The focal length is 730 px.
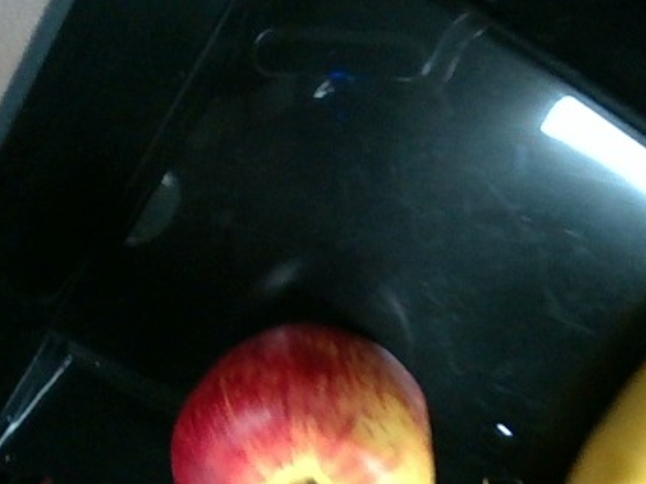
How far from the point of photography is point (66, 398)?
0.829ft

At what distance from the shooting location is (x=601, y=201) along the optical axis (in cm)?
22.8

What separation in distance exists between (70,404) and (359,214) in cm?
12.2

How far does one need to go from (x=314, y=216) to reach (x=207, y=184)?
0.04 metres

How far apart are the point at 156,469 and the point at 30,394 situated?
0.169 ft

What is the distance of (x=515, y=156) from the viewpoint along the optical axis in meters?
0.23

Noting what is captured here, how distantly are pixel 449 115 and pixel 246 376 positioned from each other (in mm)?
100

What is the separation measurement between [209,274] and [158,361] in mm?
36

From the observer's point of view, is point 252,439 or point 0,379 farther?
point 0,379

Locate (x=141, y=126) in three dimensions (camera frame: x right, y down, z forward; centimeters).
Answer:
(-5.3, -3.4, 21.1)

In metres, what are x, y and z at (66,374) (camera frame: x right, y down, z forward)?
(-0.089, 0.046, 0.250)

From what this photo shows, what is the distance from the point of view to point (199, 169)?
23.0 centimetres

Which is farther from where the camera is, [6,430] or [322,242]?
[6,430]

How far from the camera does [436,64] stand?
0.22m

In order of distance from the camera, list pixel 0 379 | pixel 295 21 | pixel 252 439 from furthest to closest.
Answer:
pixel 0 379
pixel 295 21
pixel 252 439

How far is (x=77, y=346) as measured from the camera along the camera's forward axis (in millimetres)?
247

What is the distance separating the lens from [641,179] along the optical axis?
225 mm

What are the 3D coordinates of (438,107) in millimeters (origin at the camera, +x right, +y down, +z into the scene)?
(35, -41, 223)

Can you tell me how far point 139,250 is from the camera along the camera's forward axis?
238mm

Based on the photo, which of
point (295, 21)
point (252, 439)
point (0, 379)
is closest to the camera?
point (252, 439)

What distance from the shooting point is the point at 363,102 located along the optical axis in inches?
8.78

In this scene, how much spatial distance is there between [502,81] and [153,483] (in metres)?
0.18
